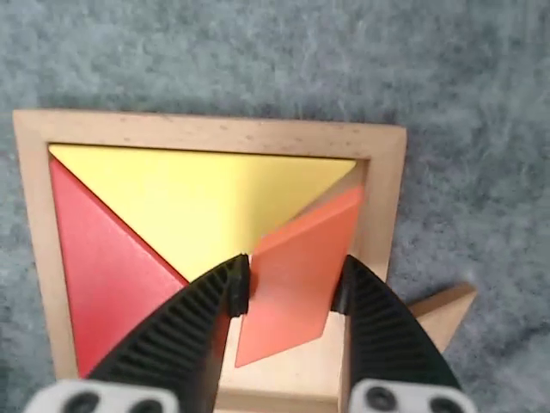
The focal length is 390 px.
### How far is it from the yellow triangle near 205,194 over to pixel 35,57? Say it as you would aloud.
Seven centimetres.

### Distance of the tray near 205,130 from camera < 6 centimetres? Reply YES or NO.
NO.

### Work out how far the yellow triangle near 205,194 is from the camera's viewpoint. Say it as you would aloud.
Thirteen centimetres.

